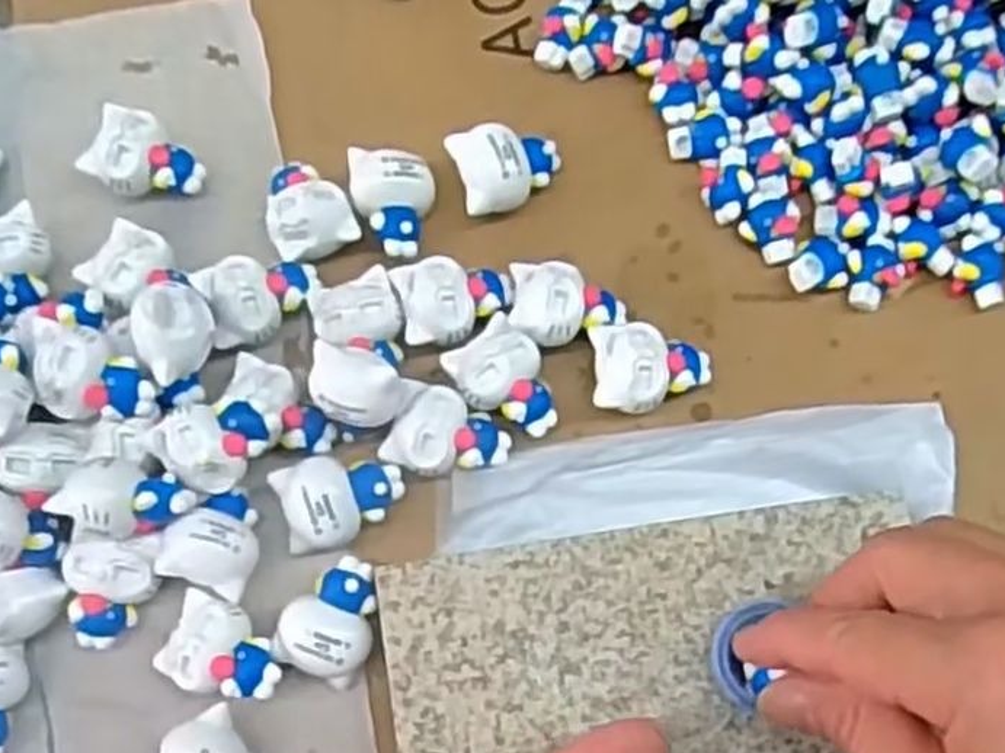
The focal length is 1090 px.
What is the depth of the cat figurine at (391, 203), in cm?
33.3
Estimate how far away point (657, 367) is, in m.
0.31
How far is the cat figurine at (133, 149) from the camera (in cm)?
33.9
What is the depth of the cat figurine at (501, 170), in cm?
33.5
